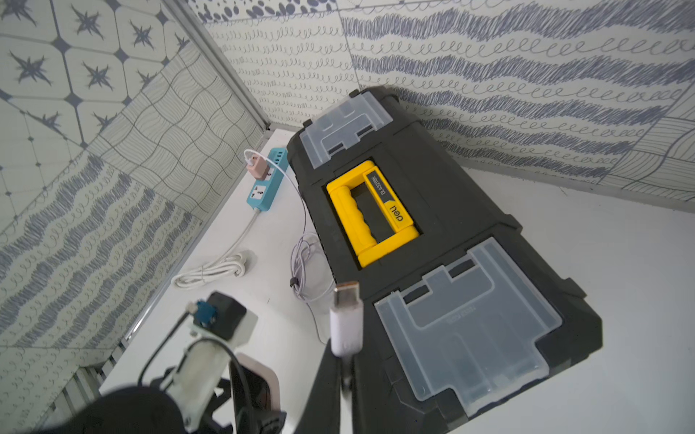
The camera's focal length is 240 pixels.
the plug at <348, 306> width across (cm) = 1.1
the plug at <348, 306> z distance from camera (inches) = 3.1
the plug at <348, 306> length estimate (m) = 0.023
